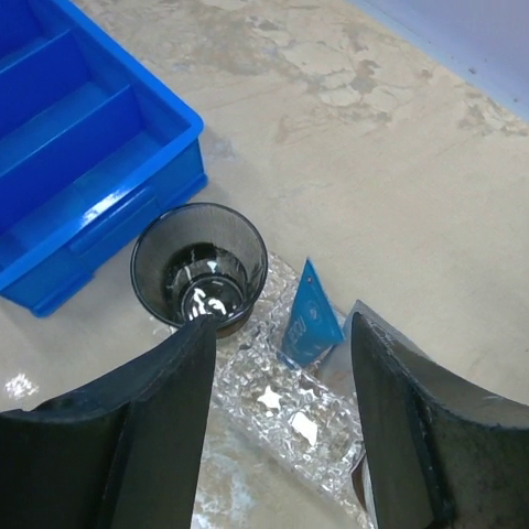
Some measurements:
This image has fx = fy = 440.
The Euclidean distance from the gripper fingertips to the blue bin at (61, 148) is 299 millimeters.
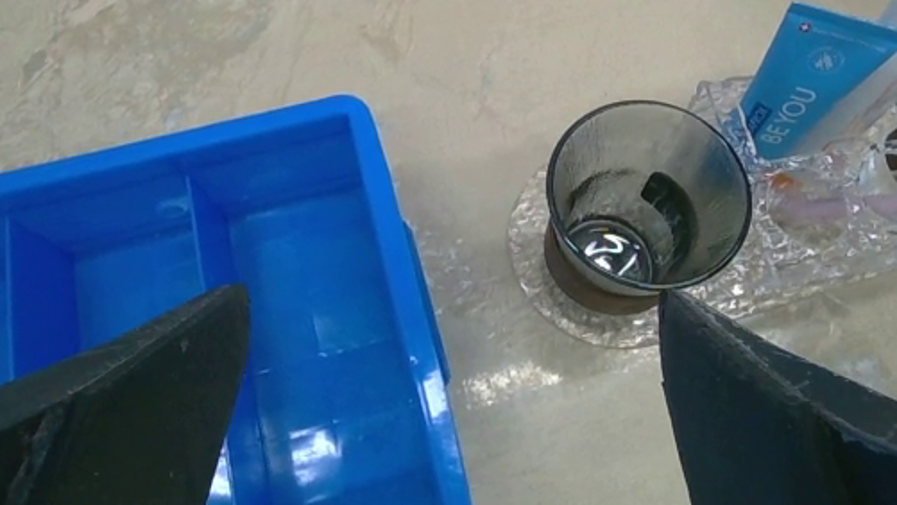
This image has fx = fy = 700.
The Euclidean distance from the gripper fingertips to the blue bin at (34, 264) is 276 millimeters.
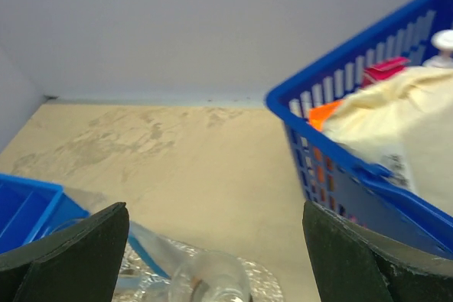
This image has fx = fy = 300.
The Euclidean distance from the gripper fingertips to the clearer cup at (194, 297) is 234 millimeters.
